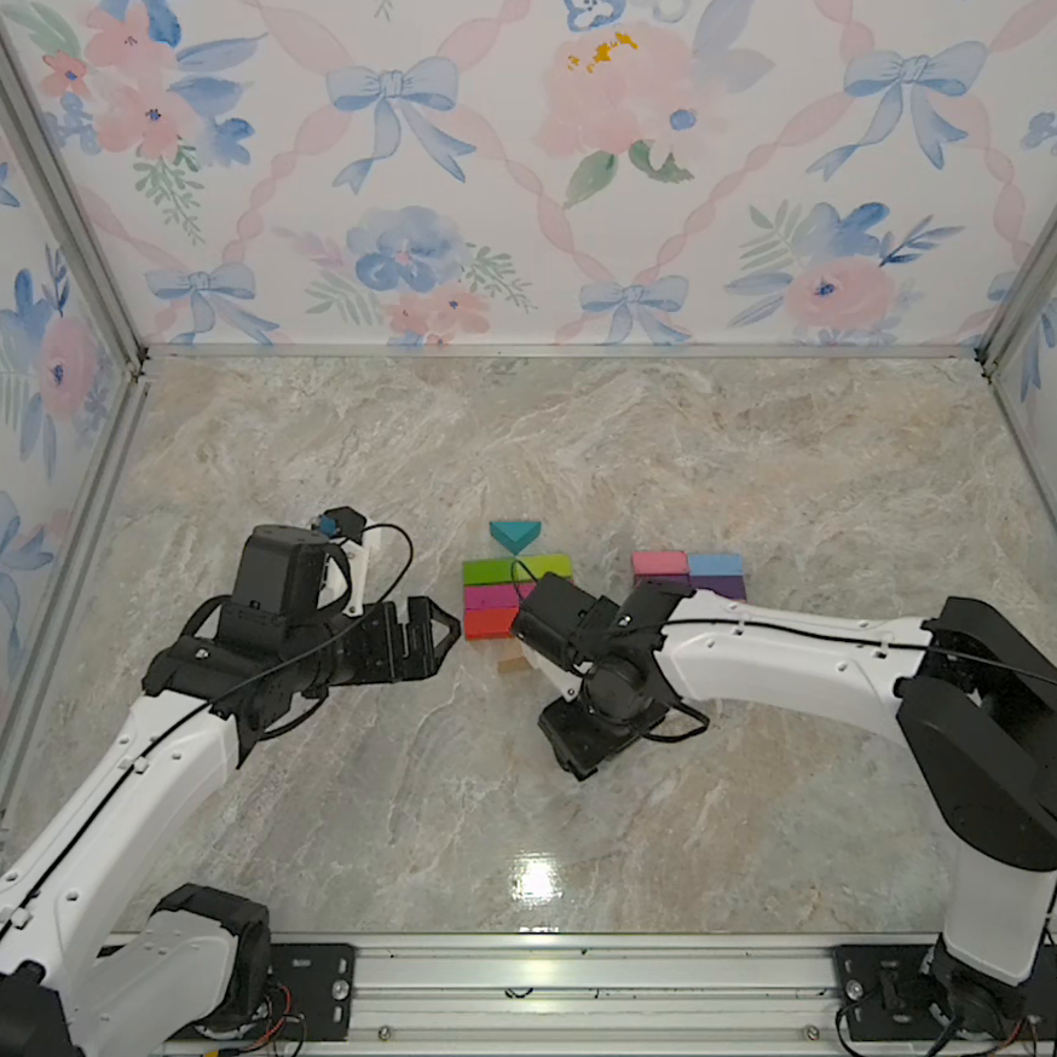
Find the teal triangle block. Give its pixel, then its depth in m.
(513, 536), 1.023 m
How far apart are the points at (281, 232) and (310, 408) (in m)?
0.224
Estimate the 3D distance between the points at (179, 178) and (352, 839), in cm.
75.8
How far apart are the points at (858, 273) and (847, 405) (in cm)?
17.2
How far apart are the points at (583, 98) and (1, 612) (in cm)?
83.6
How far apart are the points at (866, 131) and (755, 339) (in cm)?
32.1
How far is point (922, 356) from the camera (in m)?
1.239
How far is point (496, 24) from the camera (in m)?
0.931
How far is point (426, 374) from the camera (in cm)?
121.0
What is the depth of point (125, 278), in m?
1.178
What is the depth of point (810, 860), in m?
0.829
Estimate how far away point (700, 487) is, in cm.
109.4
